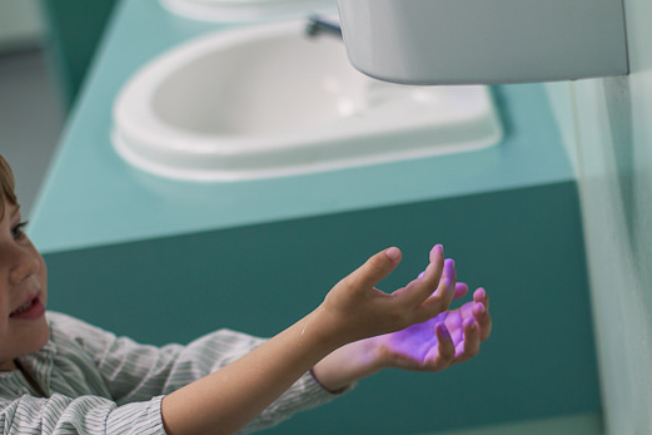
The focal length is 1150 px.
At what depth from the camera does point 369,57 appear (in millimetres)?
709

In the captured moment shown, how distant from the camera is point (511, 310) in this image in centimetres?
104

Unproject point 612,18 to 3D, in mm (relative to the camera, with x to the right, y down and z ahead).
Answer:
(161, -111, 647)

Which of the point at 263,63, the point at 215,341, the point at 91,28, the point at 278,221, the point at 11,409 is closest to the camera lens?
the point at 11,409

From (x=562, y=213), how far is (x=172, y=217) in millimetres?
352

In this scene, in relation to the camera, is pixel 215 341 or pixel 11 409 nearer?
pixel 11 409

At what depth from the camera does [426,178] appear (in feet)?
3.40

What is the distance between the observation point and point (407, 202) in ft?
3.29

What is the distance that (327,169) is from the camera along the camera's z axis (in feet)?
3.55

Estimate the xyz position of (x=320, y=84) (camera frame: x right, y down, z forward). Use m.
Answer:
(-0.01, -0.16, 1.41)

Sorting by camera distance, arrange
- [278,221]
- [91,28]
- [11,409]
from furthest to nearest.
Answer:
[91,28], [278,221], [11,409]

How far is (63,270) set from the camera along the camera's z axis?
104 cm

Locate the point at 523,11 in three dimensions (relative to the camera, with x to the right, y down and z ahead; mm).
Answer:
(111, -115, 651)

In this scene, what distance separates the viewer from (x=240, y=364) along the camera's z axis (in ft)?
2.04

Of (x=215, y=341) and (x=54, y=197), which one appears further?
(x=54, y=197)

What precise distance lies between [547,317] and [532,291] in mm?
31

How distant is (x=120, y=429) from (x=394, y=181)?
480 mm

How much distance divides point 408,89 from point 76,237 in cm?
46

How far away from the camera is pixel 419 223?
1012mm

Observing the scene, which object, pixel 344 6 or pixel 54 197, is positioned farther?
pixel 54 197

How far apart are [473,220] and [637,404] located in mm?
267

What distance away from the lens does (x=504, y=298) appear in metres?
1.03

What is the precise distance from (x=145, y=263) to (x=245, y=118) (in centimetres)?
39
